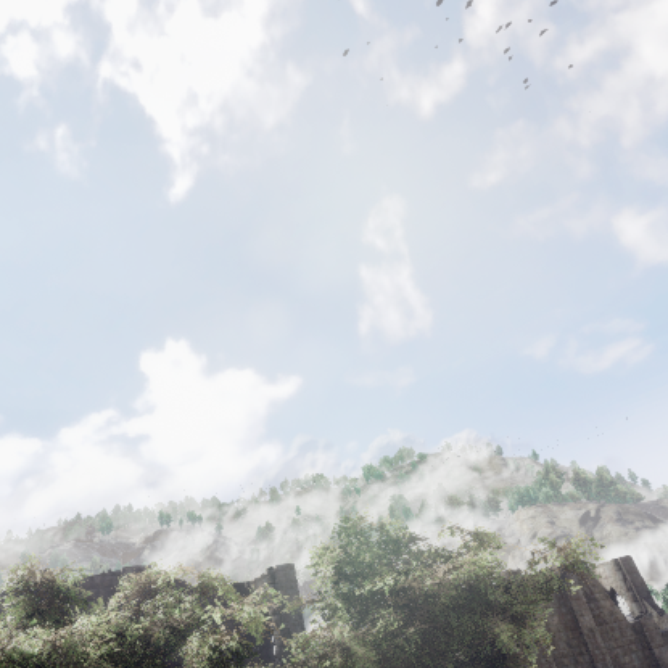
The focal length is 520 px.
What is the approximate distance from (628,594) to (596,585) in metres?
8.35

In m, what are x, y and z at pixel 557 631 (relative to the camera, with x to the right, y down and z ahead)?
(15.17, 20.66, 39.13)

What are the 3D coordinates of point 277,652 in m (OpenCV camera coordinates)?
(-3.49, 17.97, 30.30)

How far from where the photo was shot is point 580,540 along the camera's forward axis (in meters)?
21.7

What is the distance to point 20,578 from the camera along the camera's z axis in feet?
50.6

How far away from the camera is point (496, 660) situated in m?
18.3

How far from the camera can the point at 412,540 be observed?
26.1m

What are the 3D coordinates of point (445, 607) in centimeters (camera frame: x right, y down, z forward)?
(323, 836, 1684)

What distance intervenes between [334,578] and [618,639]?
31.2 metres

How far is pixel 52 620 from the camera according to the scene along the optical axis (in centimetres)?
1447

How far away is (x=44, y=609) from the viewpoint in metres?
15.1

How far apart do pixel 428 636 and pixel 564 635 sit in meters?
26.1

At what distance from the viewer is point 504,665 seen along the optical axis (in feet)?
60.7

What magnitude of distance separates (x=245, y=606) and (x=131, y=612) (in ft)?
19.6

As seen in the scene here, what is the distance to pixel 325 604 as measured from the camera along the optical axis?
69.9 ft

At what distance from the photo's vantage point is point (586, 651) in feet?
128

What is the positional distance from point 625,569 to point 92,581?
4429cm
